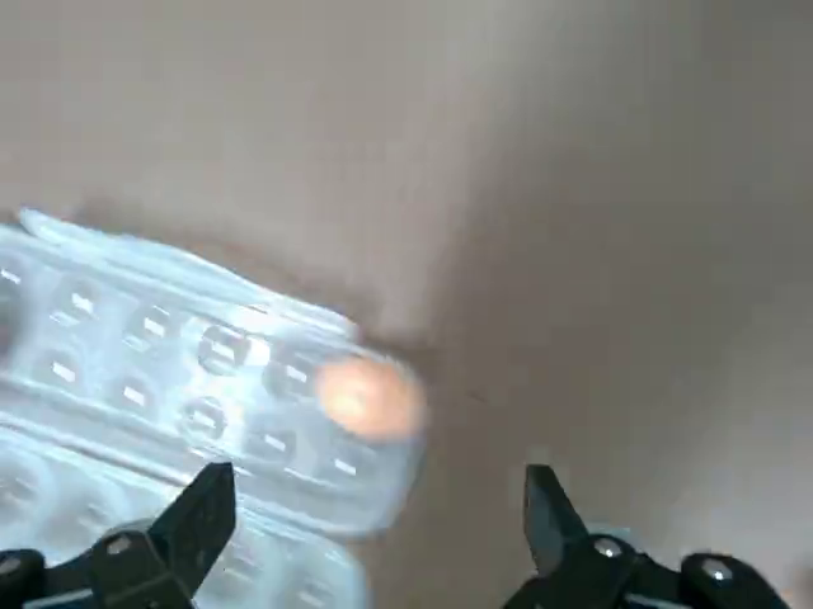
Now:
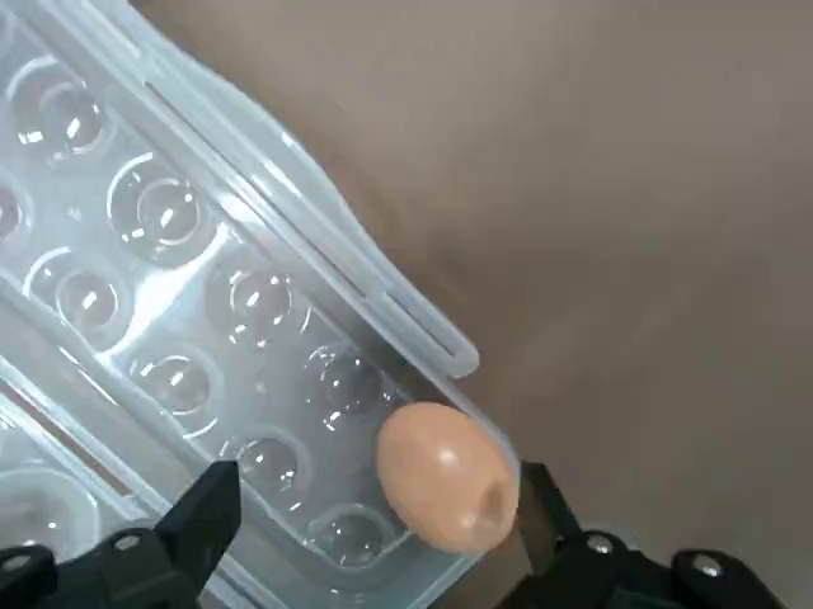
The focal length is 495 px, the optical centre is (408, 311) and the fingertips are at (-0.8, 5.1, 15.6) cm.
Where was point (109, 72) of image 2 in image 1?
[82, 262]
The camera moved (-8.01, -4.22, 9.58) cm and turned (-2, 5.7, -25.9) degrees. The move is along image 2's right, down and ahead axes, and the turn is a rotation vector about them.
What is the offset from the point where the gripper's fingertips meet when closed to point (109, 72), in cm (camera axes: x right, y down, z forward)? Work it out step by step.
Match in image 1: (82, 262)
Lens distortion: too large to triangulate
Estimated depth ≈ 16.9 cm
Right of the camera ≈ -10.3 cm
Down from the camera ≈ -8.3 cm
From the fingertips = (right, down, depth) − fingertips = (-10.3, -8.3, 16.9) − (-0.8, 5.1, 15.6) = (-9.5, -13.4, 1.3) cm
Would the fingertips close on that exact spot? no
